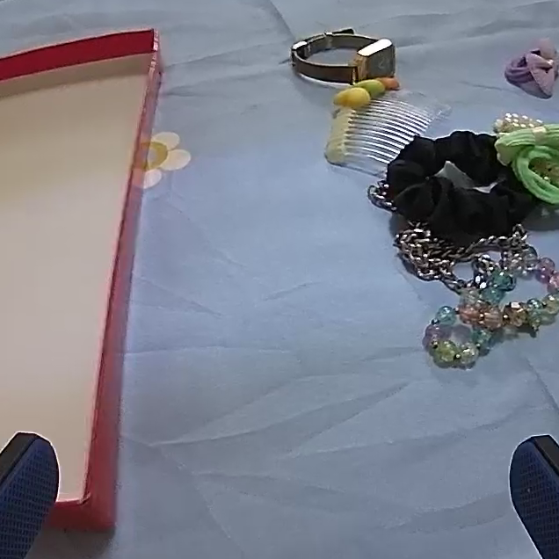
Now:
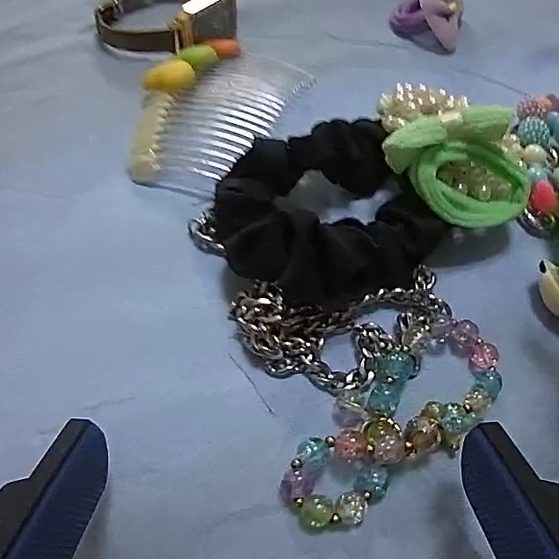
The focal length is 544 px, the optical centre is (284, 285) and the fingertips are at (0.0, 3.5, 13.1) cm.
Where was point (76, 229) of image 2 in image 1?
[289, 186]
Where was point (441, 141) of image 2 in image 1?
[532, 143]
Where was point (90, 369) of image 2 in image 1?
[300, 265]
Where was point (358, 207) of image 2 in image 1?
[479, 188]
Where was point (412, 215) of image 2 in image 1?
[513, 191]
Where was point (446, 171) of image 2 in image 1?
[536, 165]
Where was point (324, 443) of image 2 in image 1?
[453, 310]
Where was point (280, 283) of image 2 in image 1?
[429, 222]
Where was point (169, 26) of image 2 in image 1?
[348, 64]
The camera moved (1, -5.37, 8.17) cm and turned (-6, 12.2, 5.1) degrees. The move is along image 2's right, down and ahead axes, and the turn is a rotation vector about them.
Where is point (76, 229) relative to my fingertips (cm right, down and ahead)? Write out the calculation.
Same point in image 1: (289, 186)
Lens distortion: significant, but it mostly cancels in the depth
Without the rotation = (289, 186) rotated by (6, -12.2, -5.1) degrees = (158, 128)
Parallax in y = 128 - 229 = -101 px
Pixels from centre = 128 - 285 = -157 px
Depth = (focal length * move down - pixels from centre * move ahead) / parallax = (544 * (-5.37) - (-157) * 8.17) / (-101) = (-2921.28 - (-1282.69)) / (-101) = -1638.59 / (-101) = 16.2 cm
Right of the camera: about -6.6 cm
Down from the camera: about -1.7 cm
From the fingertips = (right, down, depth) - fingertips = (-6.6, -1.7, 16.2) - (0.0, 3.5, 13.1) = (-6.6, -5.2, 3.1) cm
Between the fingers? no
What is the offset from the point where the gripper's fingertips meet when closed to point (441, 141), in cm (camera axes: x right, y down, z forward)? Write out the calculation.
Same point in image 1: (532, 143)
Lens distortion: too large to triangulate
Depth: about 15.2 cm
Right of the camera: about 4.6 cm
Down from the camera: about -4.3 cm
From the fingertips = (right, down, depth) - fingertips = (4.6, -4.3, 15.2) - (0.0, 3.5, 13.1) = (4.6, -7.8, 2.1) cm
Between the fingers? no
